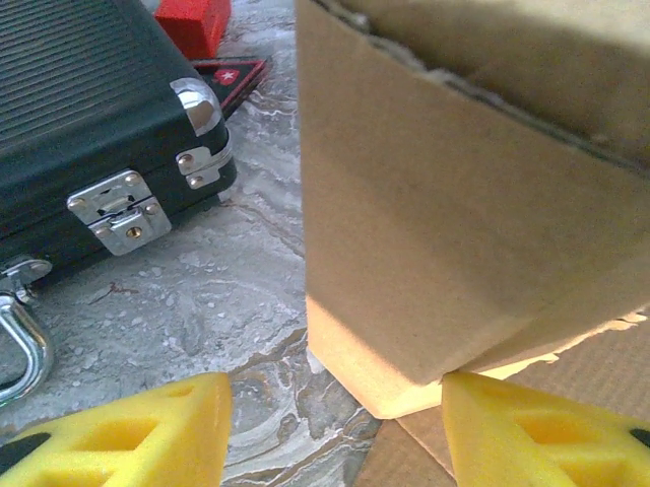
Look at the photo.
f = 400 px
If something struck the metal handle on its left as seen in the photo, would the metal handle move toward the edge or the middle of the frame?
The middle
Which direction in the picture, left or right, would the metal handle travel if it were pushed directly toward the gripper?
Right
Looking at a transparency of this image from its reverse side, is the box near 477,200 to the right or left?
Left
